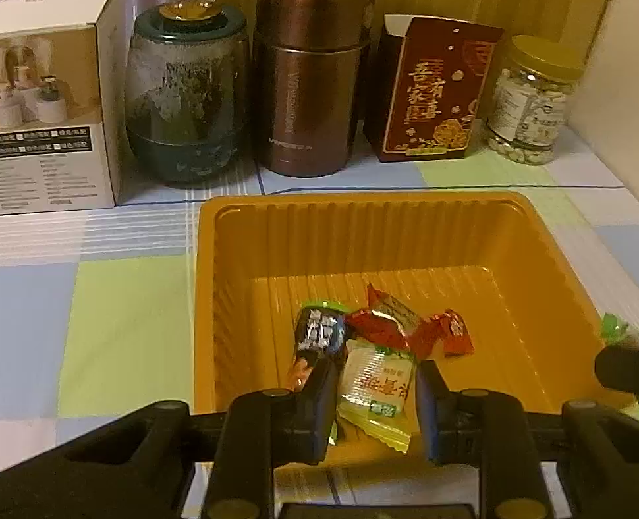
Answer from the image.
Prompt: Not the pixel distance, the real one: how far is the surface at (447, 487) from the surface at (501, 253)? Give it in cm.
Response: 21.0 cm

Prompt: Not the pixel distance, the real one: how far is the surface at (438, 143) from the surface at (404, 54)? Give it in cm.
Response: 12.0 cm

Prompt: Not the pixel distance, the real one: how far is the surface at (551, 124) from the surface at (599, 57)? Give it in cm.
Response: 17.4 cm

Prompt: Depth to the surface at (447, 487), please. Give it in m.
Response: 0.281 m

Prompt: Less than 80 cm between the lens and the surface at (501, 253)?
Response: Yes

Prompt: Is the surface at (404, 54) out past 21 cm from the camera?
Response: Yes

